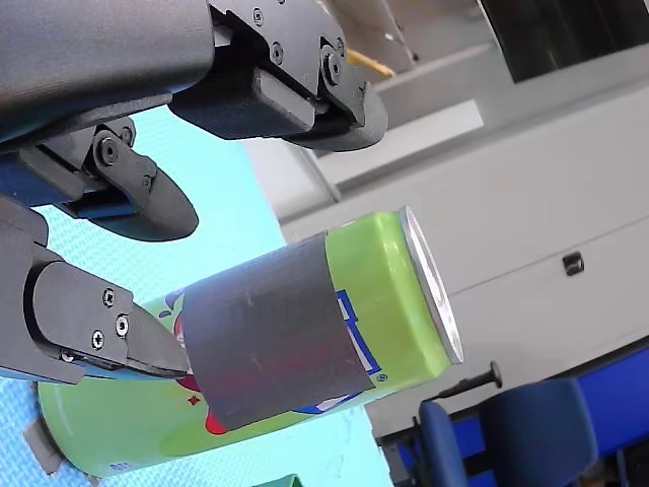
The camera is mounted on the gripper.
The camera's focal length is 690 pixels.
### How far does point <286, 188> lie from the point of view of this shot, in centimetres?
260 cm

### What's the z-distance of point <494, 356> from the camera, in centimetres?
254 cm

### Please report the distance between the lens and point <596, 326>. (in centimetres)
244 cm

### Is it more than 15 cm from the camera to point <394, 391>? Return a boolean.
true

### distance camera point <25, 352>
(in centimetres)
11 cm

### Camera-to-point <587, 61> range, in centimetres?
233 cm

